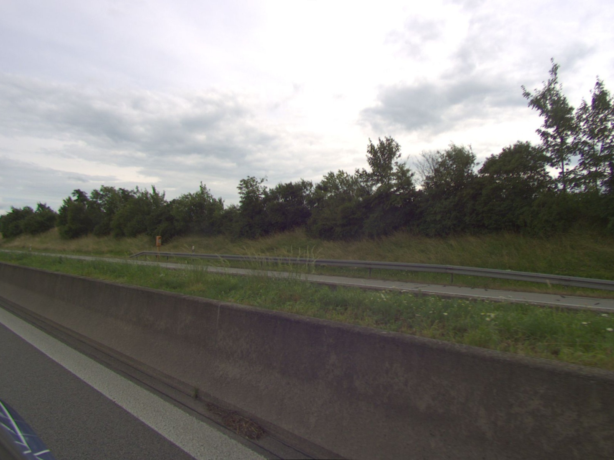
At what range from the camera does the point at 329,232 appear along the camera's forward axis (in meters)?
28.0

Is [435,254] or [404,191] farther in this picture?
[404,191]

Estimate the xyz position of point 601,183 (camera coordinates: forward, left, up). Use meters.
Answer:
(18.22, -14.24, 2.17)

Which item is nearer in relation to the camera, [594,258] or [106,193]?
[594,258]

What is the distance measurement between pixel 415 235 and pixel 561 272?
903 cm

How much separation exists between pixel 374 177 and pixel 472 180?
7.51m

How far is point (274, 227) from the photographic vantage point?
106 feet

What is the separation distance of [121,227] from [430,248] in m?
44.7

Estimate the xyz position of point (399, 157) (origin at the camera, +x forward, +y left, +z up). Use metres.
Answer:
(27.76, -6.73, 5.13)

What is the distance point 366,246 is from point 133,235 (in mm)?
37040

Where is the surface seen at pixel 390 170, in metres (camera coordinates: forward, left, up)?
(27.91, -6.09, 4.28)

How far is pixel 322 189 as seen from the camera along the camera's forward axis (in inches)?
1249

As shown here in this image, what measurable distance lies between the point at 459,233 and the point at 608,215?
703 centimetres

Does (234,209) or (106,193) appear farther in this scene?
(106,193)

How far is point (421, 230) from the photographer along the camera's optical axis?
23.1 meters

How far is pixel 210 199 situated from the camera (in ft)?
134

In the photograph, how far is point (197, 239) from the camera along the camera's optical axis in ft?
131

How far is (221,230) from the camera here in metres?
36.6

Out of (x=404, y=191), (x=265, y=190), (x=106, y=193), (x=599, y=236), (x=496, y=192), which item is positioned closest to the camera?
(x=599, y=236)

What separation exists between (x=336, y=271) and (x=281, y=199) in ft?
37.5

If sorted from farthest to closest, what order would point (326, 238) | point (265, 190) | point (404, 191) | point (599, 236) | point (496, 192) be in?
1. point (265, 190)
2. point (326, 238)
3. point (404, 191)
4. point (496, 192)
5. point (599, 236)

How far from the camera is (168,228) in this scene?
4305 centimetres

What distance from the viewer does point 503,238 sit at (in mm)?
20010
